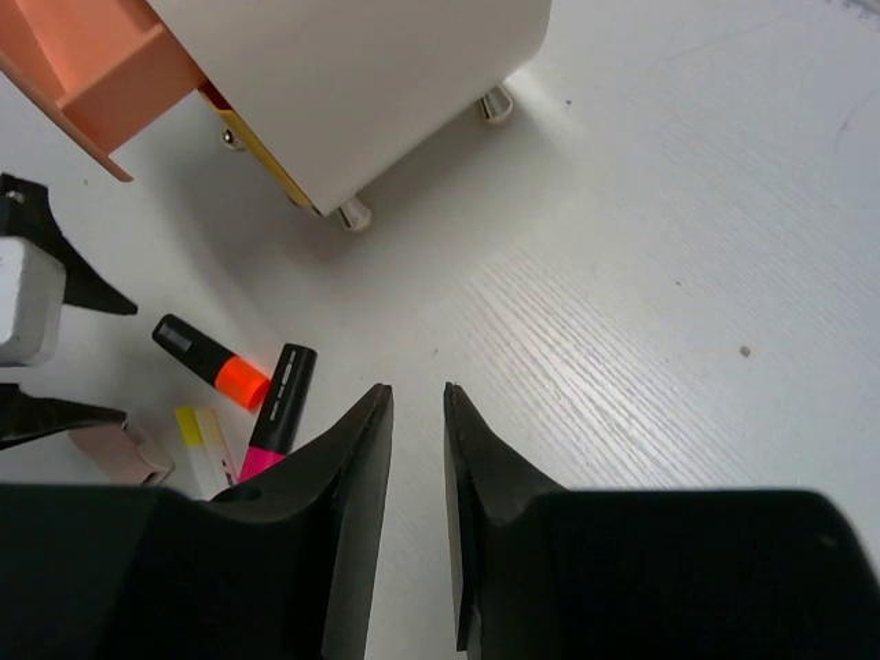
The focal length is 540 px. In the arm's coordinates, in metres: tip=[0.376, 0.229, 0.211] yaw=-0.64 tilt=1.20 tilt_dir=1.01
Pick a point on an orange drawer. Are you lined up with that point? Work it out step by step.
Orange drawer: at (50, 44)
Where the gripper would land if lowered straight down: (495, 459)
Offset right in the image ≈ -0.176 m
Offset up in the image ≈ 0.168 m
Image right, in the arm's axes = (cos(yaw), sin(yaw)) = (cos(-0.64), sin(-0.64)) = (0.802, -0.597)
Image up, in the arm's axes = (-sin(yaw), cos(yaw)) = (0.597, 0.802)
Move = offset right · image right + offset up · image up = -0.176 · (0.802, -0.597) + 0.168 · (0.597, 0.802) = (-0.041, 0.240) m
Target = tip + move = (0.376, 0.229) + (-0.041, 0.240) = (0.335, 0.469) m
Distance to move = √((-0.041)² + 0.240²) = 0.243 m
Lined up (within 0.02 m)? 0.243 ≥ 0.02, so no
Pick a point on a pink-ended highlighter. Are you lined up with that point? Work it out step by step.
Pink-ended highlighter: at (272, 433)
Where the gripper would land if lowered straight down: (495, 459)
Offset right in the image ≈ -0.143 m
Offset up in the image ≈ 0.017 m
Image right, in the arm's axes = (cos(yaw), sin(yaw)) = (cos(-0.64), sin(-0.64)) = (0.802, -0.597)
Image up, in the arm's axes = (-sin(yaw), cos(yaw)) = (0.597, 0.802)
Move = offset right · image right + offset up · image up = -0.143 · (0.802, -0.597) + 0.017 · (0.597, 0.802) = (-0.105, 0.099) m
Target = tip + move = (0.376, 0.229) + (-0.105, 0.099) = (0.271, 0.328) m
Distance to move = √((-0.105)² + 0.099²) = 0.144 m
Lined up (within 0.02 m)? 0.144 ≥ 0.02, so no
